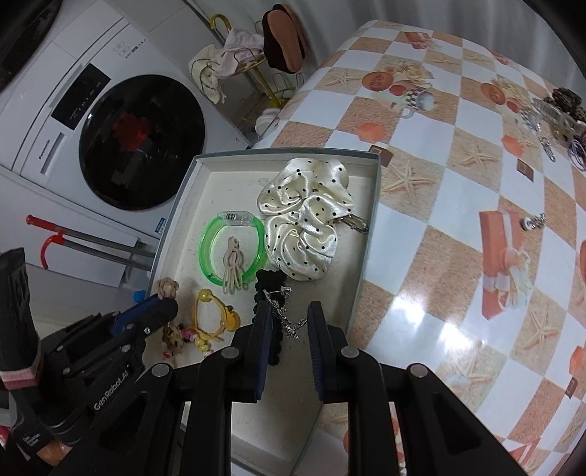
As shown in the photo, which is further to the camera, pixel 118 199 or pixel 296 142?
pixel 118 199

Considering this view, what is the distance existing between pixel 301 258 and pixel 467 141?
21.7cm

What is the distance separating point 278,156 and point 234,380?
0.643 ft

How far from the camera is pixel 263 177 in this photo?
0.797 feet

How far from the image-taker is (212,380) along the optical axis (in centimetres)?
6.0

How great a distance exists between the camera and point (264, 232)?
19.5 cm

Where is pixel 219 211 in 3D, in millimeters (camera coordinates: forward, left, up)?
(251, 83, 30)

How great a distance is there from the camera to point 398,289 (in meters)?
0.167

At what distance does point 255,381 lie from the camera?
6.6 centimetres

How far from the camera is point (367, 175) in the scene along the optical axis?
198 mm

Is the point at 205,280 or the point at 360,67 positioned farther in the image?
the point at 360,67

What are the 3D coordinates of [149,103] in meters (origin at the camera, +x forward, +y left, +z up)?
(0.563, 0.472, 0.461)

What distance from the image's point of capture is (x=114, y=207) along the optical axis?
0.629 meters

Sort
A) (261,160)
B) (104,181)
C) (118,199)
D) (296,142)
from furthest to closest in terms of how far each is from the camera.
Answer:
(118,199), (104,181), (296,142), (261,160)

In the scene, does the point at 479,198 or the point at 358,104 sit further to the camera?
the point at 358,104

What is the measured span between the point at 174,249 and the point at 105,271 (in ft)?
2.421

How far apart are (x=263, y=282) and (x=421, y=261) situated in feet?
0.439

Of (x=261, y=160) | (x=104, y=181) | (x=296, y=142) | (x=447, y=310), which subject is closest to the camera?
(x=447, y=310)

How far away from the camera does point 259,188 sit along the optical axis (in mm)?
239

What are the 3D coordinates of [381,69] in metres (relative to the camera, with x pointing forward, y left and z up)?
(0.247, -0.126, 0.242)

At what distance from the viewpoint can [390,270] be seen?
0.571 ft

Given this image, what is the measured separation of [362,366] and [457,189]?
0.186 meters

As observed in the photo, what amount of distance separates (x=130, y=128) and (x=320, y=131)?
682 millimetres
